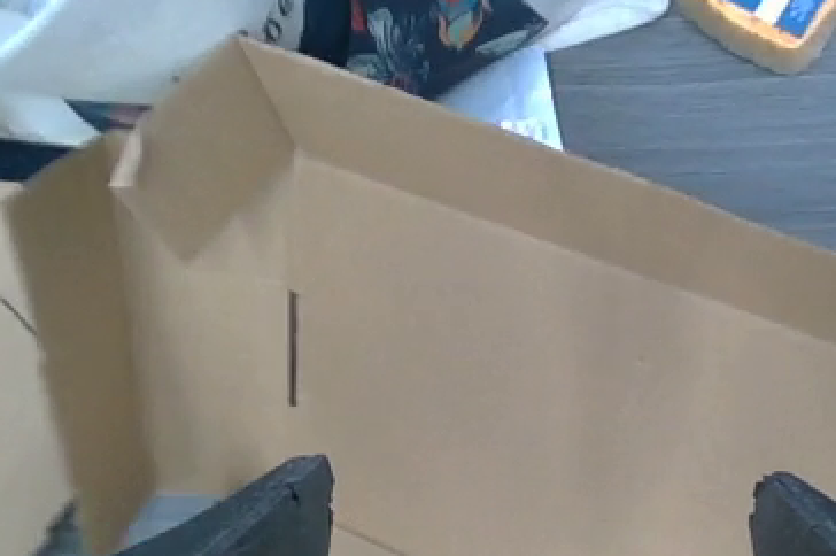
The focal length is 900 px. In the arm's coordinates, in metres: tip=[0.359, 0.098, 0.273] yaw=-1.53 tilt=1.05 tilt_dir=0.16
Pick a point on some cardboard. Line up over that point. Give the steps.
Cardboard: pixel (547, 366)
Going straight down, the gripper lands at: (652, 511)
Offset right in the picture: about -0.034 m
Offset up in the picture: about 0.050 m
Picture right, in the arm's axes = (cos(yaw), sin(yaw)) = (cos(-1.53), sin(-1.53)) = (0.041, -0.999)
Picture up, in the arm's axes = (-sin(yaw), cos(yaw)) = (0.999, 0.041)
Move = offset right * picture right + offset up * picture up = -0.034 * (0.041, -0.999) + 0.050 * (0.999, 0.041) = (0.049, 0.036) m
New position = tip + move = (0.359, 0.098) + (0.049, 0.036) = (0.408, 0.134) m
Length of the move = sqrt(0.049^2 + 0.036^2) = 0.061 m
Lined up to begin with (within 0.02 m)? 0.061 >= 0.02, so no
